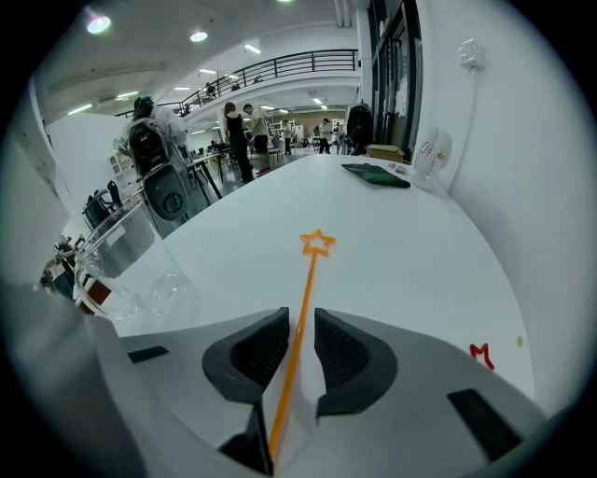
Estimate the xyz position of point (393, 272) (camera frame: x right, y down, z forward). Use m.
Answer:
(0.105, 0.036, 0.140)

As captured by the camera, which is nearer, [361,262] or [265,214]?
[361,262]

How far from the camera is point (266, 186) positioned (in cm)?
35.7

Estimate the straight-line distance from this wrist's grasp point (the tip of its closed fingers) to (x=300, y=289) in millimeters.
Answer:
28

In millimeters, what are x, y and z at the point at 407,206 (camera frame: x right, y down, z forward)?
(224, -71, 249)

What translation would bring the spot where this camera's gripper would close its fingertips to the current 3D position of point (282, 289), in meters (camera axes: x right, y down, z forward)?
(-0.011, -0.004, 0.028)

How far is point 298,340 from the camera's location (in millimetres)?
99

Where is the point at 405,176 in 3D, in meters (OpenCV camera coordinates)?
(0.372, -0.225, 0.404)

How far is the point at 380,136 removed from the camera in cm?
220.3

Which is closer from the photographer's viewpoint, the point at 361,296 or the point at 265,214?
the point at 361,296

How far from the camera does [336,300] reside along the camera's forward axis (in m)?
0.123

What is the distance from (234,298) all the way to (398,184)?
44.3cm

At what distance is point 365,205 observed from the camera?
9.93 inches

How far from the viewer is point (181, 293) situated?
129 millimetres

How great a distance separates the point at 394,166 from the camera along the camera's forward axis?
463 millimetres

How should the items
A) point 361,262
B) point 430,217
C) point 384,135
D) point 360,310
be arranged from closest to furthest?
1. point 360,310
2. point 361,262
3. point 430,217
4. point 384,135

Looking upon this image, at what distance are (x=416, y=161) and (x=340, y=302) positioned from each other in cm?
49.7

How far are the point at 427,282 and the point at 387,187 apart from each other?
0.289 m

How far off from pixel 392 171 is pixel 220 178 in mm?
3808

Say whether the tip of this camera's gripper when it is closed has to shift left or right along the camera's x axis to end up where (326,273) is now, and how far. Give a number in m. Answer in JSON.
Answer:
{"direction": "right", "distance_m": 0.036}

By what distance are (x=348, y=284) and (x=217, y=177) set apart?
4241 millimetres

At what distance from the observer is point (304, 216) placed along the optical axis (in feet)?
0.762

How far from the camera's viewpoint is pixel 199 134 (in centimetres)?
378.7

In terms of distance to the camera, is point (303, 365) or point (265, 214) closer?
point (303, 365)

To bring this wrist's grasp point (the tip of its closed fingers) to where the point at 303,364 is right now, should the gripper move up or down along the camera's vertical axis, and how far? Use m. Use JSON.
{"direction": "down", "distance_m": 0.040}

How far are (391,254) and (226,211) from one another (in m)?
0.298

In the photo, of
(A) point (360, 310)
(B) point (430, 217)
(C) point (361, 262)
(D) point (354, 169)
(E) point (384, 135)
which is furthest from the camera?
(E) point (384, 135)
